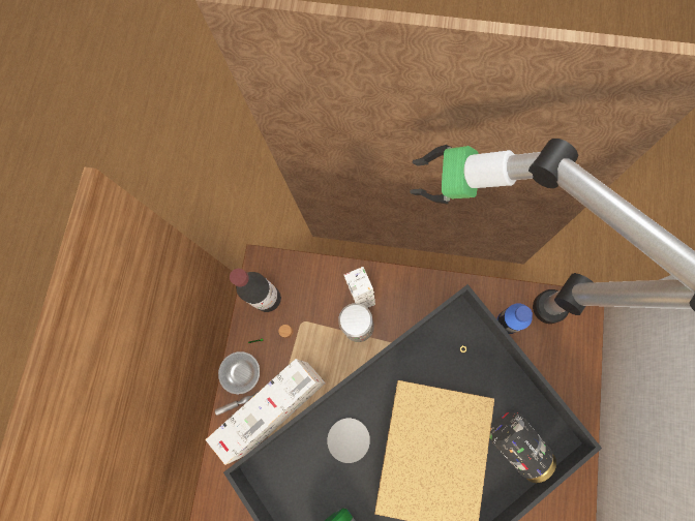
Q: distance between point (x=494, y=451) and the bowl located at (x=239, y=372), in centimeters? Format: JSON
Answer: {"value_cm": 55.4}
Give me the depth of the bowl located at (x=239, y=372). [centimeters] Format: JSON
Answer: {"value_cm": 111.5}
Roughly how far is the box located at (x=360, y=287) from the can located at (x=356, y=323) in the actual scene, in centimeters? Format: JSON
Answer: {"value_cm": 8.5}
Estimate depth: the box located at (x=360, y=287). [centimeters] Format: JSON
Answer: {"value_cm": 95.3}
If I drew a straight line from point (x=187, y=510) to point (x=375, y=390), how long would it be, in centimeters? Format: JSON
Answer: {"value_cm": 79.8}
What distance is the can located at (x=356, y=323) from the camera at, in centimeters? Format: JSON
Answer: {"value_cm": 100.1}
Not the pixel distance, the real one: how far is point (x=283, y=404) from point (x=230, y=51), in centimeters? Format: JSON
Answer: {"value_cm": 63.2}
